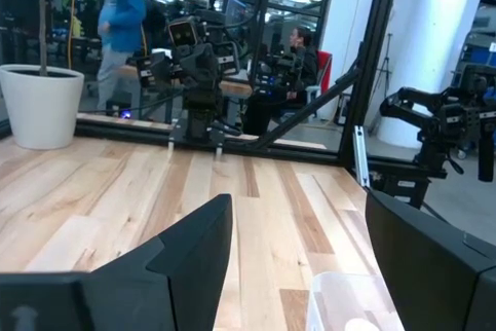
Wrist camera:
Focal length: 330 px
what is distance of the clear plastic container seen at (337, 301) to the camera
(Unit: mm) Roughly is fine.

~283 millimeters

